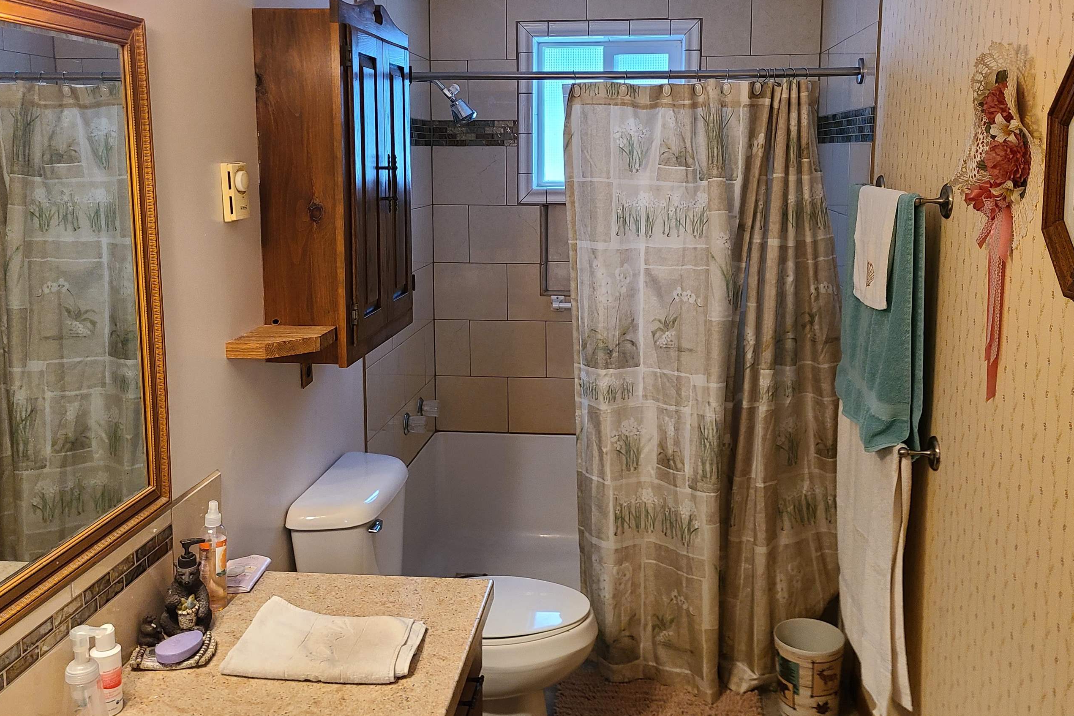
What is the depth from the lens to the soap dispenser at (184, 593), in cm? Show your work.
Edges: (183, 541), (191, 630)
Actual span parallel to the image plane ≈ 16.2 cm
Span in the image = √((191 - 183)² + (630 - 541)²) = 89 px
Focal length ≈ 970 px
Distance from the camera = focal length × actual span / span in the image = 970 × 16.2 / 89 = 176.6 cm
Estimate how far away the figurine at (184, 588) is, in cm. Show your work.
Edges: (194, 538), (203, 633)
Actual span parallel to the image plane ≈ 17.2 cm
Span in the image = √((203 - 194)² + (633 - 538)²) = 95 px
Distance from the camera = focal length × actual span / span in the image = 970 × 17.2 / 95 = 175.6 cm
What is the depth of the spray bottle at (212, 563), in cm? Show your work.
Edges: (212, 499), (215, 611)
Actual span parallel to the image plane ≈ 21.0 cm
Span in the image = √((215 - 212)² + (611 - 499)²) = 112 px
Distance from the camera = focal length × actual span / span in the image = 970 × 21.0 / 112 = 181.9 cm
